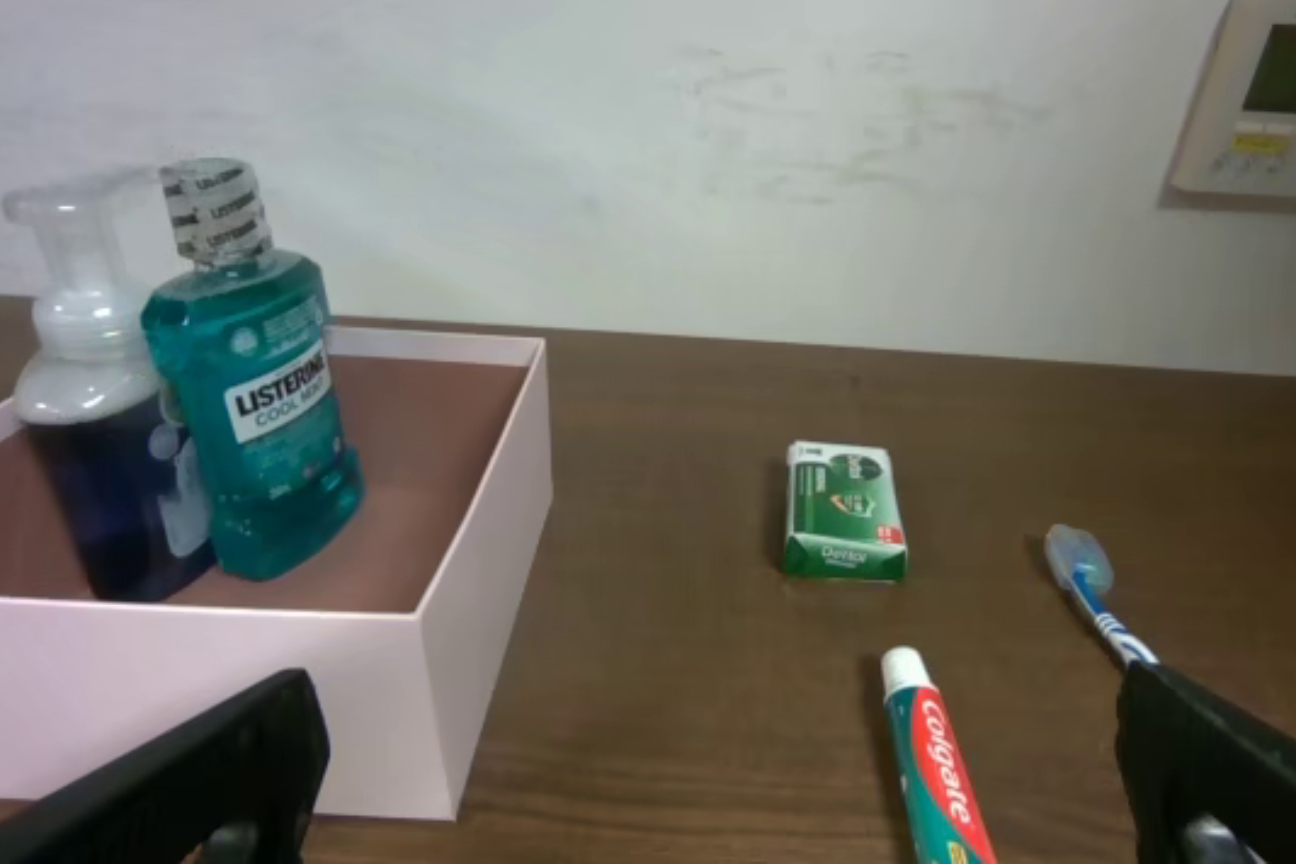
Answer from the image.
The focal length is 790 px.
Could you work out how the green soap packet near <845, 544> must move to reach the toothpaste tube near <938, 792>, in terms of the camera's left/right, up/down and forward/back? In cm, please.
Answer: Right 1.1cm; down 6.5cm; back 10.7cm.
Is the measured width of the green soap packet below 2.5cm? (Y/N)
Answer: N.
